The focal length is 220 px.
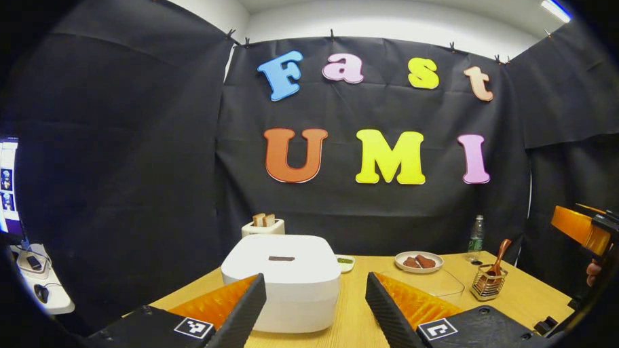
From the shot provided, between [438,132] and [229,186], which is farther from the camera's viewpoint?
[229,186]

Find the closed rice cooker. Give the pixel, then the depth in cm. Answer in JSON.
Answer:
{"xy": [282, 281], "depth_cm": 30.1}

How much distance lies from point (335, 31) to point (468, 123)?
975 mm

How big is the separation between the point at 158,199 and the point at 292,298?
2.467 ft

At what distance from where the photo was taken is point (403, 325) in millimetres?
66

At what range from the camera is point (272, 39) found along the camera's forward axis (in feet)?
3.593

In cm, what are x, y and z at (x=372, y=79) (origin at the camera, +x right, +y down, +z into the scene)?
(30.1, -54.0, 94.7)

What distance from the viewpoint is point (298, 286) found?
0.301 m

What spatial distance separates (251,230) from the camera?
671mm

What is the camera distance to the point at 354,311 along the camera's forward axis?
0.411m

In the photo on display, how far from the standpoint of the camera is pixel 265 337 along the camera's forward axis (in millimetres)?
306

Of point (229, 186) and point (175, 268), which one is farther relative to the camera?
point (229, 186)

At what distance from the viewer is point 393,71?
922mm

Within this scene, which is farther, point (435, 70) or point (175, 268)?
point (435, 70)

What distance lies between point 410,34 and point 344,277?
58.11 inches

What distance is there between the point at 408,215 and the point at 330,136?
544 mm

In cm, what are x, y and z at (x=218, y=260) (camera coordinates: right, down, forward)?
(-47.6, 49.5, 95.6)

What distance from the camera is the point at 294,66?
3.349 feet
